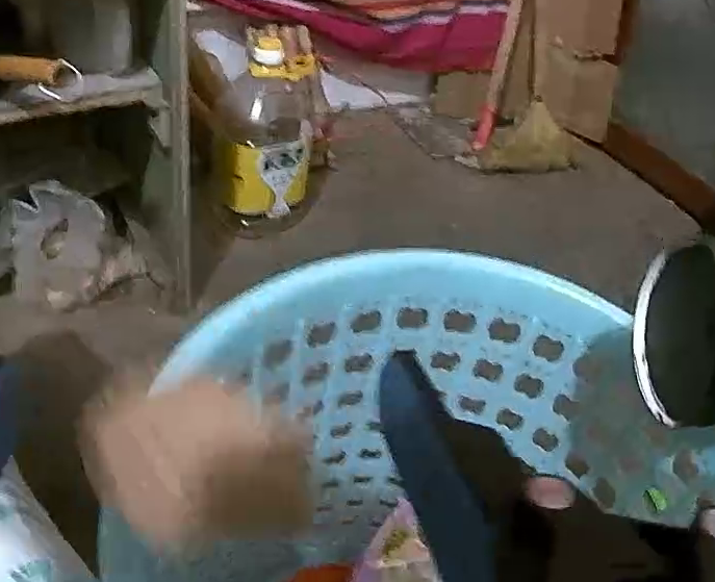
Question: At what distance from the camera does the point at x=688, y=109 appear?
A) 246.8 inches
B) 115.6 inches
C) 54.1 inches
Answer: C

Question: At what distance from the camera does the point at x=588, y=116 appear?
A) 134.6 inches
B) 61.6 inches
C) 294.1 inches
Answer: B

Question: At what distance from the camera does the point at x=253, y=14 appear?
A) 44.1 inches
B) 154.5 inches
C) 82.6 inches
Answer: A

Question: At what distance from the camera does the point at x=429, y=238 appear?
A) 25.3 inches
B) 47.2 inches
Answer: B

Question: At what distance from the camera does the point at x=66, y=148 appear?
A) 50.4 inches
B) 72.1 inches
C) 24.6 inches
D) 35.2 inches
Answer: D

